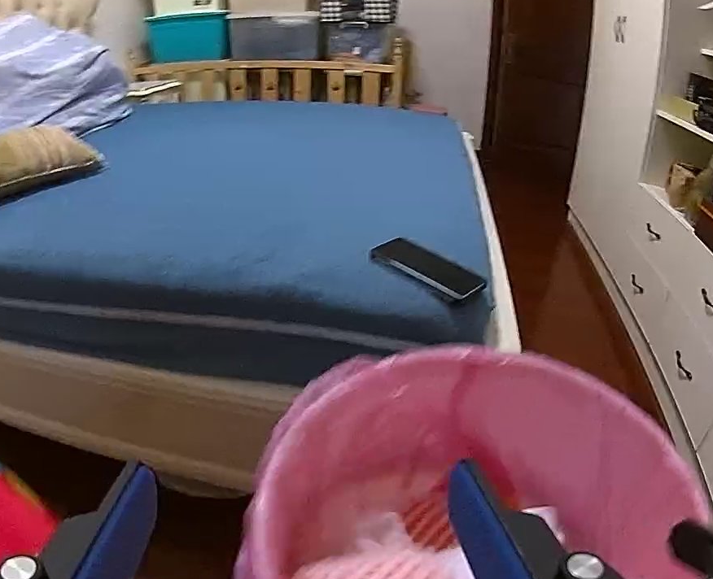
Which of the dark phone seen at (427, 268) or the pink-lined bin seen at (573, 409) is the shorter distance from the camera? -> The pink-lined bin
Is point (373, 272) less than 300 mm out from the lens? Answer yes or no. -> No
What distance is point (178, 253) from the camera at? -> 737 mm
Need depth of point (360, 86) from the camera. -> 2820 mm
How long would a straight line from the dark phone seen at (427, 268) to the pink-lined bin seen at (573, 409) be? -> 440 mm
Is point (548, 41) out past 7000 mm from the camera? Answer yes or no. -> No
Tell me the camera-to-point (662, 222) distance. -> 1497 mm
